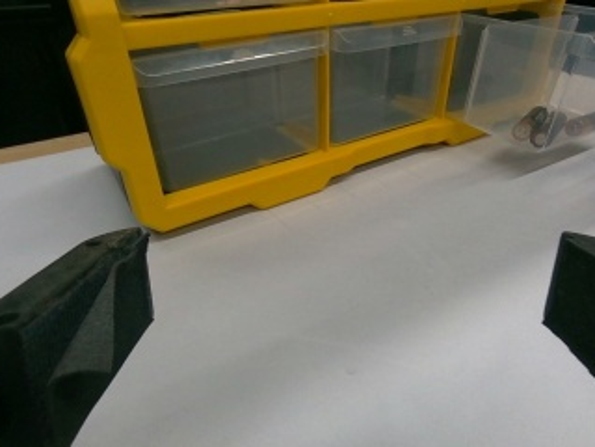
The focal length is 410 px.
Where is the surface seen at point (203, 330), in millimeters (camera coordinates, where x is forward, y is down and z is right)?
(191, 50, -44)

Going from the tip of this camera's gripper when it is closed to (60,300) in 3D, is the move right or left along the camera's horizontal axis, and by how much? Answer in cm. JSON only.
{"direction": "left", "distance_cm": 5.0}

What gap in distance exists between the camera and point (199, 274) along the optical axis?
22.5 cm

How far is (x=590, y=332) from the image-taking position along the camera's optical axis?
0.079 metres

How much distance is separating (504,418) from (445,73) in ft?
0.869

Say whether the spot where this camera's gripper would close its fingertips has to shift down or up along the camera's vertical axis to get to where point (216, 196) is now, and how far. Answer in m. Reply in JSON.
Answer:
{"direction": "up", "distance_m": 0.024}

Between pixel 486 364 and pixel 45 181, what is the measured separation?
1.089ft

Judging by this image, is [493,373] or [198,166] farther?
[198,166]

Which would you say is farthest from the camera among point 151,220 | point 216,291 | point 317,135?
point 317,135

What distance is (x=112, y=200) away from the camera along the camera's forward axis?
11.59 inches

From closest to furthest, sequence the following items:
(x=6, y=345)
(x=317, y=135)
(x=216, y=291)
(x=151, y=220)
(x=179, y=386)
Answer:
(x=6, y=345), (x=179, y=386), (x=216, y=291), (x=151, y=220), (x=317, y=135)

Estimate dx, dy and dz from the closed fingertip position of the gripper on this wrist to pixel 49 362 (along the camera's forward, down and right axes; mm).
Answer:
(-52, 13, -50)

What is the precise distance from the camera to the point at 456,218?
0.868 feet

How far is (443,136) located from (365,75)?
104 mm

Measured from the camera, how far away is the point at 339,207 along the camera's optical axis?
280 millimetres

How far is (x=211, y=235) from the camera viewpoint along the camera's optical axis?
0.255 m

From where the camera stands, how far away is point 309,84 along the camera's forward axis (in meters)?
0.264

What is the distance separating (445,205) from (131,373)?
0.711ft

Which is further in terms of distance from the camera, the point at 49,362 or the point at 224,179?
the point at 224,179

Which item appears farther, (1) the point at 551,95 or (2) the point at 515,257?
(1) the point at 551,95

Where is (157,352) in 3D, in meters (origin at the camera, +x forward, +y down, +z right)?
(0.181, 0.058, -0.063)

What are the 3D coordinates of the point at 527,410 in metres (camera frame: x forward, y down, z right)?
(0.153, 0.072, 0.089)

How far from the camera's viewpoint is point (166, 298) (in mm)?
210

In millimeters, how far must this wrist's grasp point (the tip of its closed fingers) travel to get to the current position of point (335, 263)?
118

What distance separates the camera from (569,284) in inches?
3.28

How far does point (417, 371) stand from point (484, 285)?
0.071m

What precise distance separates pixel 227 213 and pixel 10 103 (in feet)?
3.917
